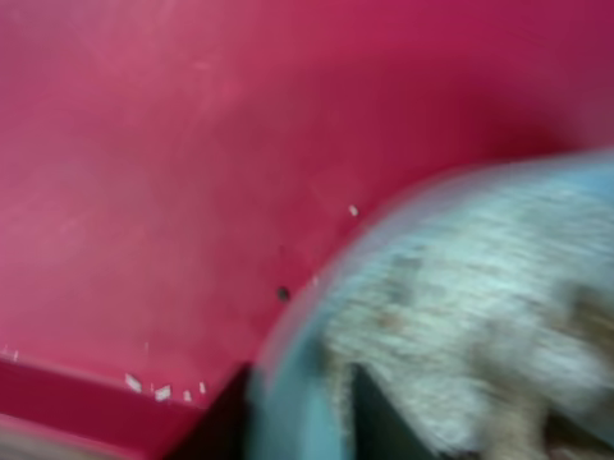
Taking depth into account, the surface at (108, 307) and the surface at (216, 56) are 8cm apart.
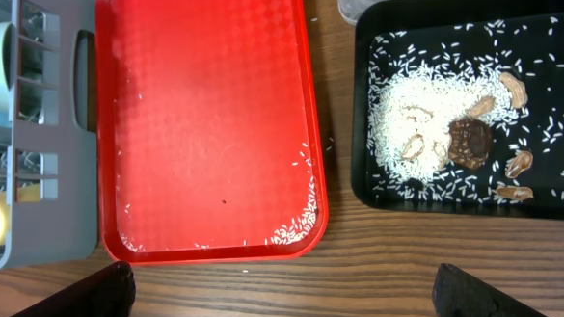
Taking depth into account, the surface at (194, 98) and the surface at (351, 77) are 19cm apart.
